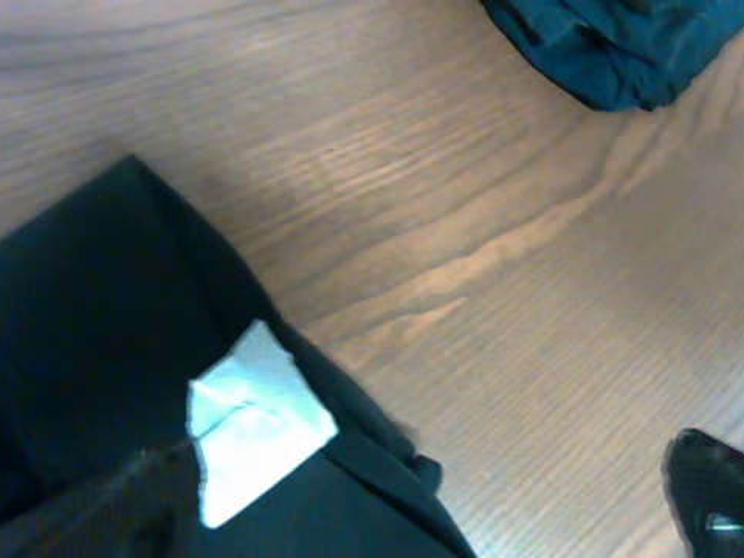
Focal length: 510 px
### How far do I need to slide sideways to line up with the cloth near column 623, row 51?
12.0 centimetres right

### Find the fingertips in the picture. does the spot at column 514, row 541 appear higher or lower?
lower

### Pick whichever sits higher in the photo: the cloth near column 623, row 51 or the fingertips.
the cloth near column 623, row 51

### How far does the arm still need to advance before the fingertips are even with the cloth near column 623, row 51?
28.3 centimetres

